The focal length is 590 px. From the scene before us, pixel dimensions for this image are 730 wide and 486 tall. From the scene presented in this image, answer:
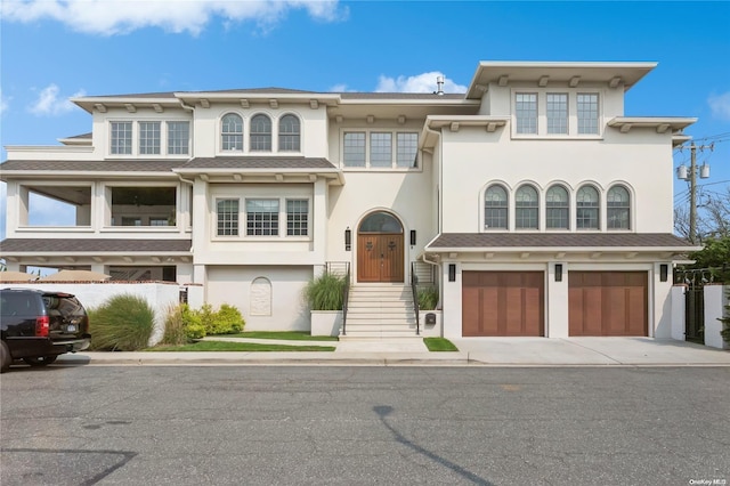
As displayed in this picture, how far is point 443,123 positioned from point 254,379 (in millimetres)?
11831

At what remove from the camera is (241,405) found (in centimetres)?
899

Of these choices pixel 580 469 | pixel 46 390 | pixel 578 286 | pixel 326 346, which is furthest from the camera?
pixel 578 286

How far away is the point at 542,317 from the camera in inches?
780

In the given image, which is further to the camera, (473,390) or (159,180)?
(159,180)

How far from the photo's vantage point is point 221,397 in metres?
9.62

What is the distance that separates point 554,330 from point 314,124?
447 inches

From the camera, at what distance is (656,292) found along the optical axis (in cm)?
1961

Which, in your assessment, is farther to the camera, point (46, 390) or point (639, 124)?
point (639, 124)

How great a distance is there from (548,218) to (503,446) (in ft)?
48.6

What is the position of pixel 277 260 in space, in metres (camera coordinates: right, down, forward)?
(-3.23, 0.66, 21.70)

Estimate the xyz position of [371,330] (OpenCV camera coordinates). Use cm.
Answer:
(21, 286, 1920)

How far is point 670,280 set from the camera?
19.7 m

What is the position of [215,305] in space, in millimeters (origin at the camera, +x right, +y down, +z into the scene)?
(-5662, 2347, 22109)

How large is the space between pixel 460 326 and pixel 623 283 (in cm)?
581

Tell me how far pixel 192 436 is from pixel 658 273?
17.3m

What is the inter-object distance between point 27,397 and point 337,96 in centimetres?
1509

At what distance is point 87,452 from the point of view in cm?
646

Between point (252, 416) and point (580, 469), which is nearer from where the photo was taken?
point (580, 469)

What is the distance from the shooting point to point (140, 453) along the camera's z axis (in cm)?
643

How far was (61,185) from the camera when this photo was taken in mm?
22656

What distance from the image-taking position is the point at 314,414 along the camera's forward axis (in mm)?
8375

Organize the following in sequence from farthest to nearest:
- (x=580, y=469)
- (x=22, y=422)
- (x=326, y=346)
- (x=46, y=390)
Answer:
(x=326, y=346), (x=46, y=390), (x=22, y=422), (x=580, y=469)
